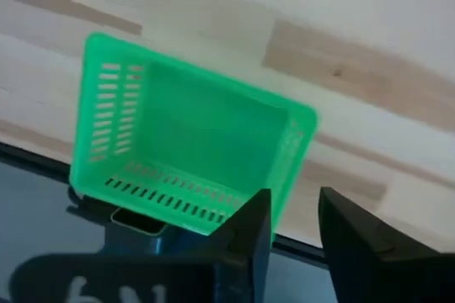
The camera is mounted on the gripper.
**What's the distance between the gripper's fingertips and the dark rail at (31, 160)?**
11.3 in

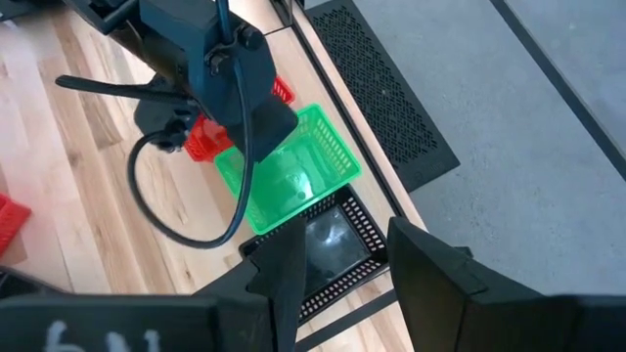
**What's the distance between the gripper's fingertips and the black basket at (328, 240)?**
13.3 in

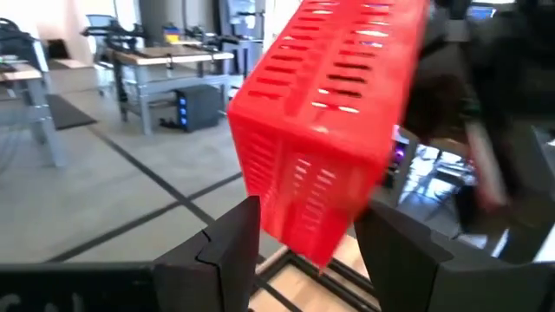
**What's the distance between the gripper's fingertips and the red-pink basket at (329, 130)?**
1.6 in

